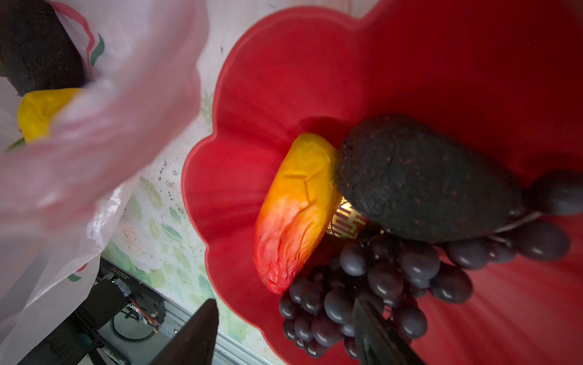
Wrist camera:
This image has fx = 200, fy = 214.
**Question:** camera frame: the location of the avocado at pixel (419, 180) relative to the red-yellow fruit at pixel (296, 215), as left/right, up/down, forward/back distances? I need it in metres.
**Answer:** 0.048 meters to the right, 0.018 meters up and 0.044 meters back

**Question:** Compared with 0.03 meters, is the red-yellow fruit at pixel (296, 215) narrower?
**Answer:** no

